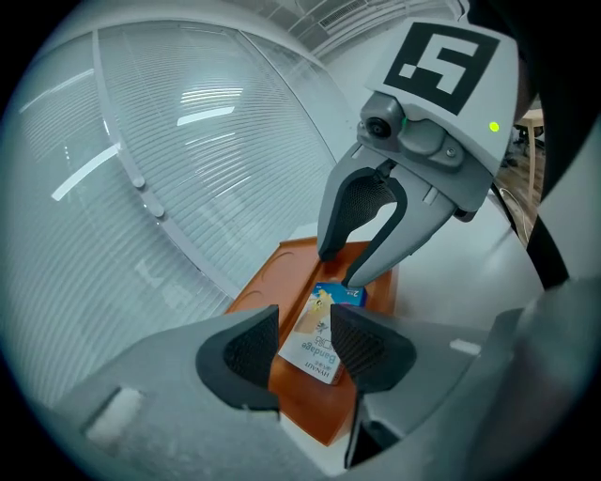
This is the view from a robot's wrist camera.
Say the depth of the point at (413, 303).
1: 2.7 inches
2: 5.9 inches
2
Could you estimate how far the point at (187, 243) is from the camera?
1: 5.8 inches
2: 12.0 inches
2
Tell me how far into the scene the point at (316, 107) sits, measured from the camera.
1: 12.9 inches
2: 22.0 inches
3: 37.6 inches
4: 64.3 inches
3
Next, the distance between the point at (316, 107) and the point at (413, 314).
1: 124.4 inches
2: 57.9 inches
2
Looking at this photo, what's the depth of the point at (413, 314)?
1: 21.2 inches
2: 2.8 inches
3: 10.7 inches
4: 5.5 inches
4
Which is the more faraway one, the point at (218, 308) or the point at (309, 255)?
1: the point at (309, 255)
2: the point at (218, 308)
2
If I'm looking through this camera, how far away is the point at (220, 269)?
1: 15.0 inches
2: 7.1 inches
1
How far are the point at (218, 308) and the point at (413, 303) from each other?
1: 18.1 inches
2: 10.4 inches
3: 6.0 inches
1
